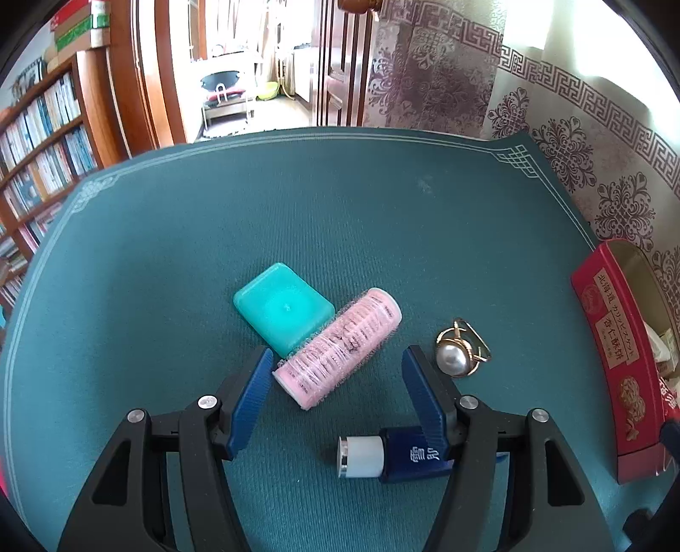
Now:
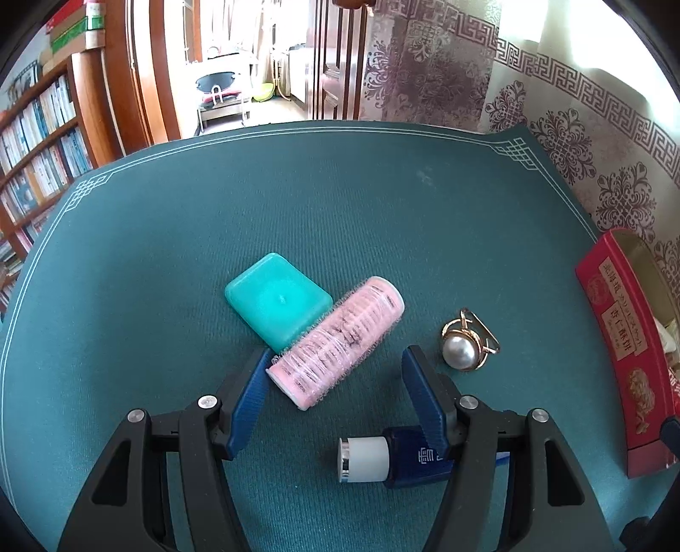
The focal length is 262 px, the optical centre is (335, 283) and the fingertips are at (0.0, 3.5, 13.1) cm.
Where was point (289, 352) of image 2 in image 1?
[294, 356]
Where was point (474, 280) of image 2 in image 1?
[470, 290]
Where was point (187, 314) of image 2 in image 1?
[196, 320]
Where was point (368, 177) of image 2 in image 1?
[371, 186]
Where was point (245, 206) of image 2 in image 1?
[250, 213]
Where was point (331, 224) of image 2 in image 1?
[334, 233]
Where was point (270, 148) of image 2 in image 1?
[274, 155]
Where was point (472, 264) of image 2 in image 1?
[468, 274]
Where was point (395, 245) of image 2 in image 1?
[395, 254]
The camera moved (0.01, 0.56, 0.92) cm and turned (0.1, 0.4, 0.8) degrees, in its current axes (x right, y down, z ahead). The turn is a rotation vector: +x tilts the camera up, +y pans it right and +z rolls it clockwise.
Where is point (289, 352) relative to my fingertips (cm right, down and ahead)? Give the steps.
In image 1: (294, 356)
Lens distortion: small
Corrected for the turn = (294, 356) rotated by (-0.1, -0.4, -0.8) degrees = (293, 357)
Parallax in y = 357 - 352 = 5 px, too small to triangulate
Depth ~ 10.6 cm
Right of the camera = (x - centre x) * depth / focal length = (289 - 335) * 10.6 / 262 = -1.9 cm
Down from the camera = (y - centre y) * depth / focal length = (352 - 283) * 10.6 / 262 = 2.8 cm
From the fingertips = (right, down, depth) - fingertips = (-1.9, 2.8, 10.6) - (0.0, 3.5, 13.1) = (-1.9, -0.7, -2.5) cm
Would closing now pinch that exact spot? maybe
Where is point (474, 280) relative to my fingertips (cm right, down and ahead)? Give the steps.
In image 1: (470, 290)
Lens distortion: too large to triangulate
Depth ~ 16.2 cm
Right of the camera ~ 9.6 cm
Down from the camera ~ -0.2 cm
From the fingertips = (right, down, depth) - fingertips = (9.6, -0.2, 16.2) - (0.0, 3.5, 13.1) = (9.6, -3.7, 3.1) cm
Would closing now pinch that exact spot? no
